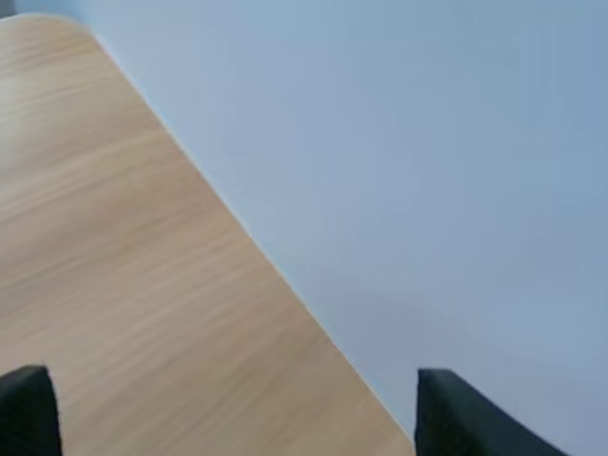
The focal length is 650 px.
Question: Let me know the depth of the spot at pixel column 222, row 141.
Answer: It's 42.8 cm away.

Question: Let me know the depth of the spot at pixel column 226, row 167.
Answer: It's 44.1 cm away.

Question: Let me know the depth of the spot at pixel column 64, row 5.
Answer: It's 53.9 cm away.

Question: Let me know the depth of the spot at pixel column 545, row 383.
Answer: It's 29.5 cm away.

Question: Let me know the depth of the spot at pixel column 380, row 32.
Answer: It's 27.7 cm away.

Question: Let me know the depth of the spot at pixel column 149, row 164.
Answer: It's 46.6 cm away.

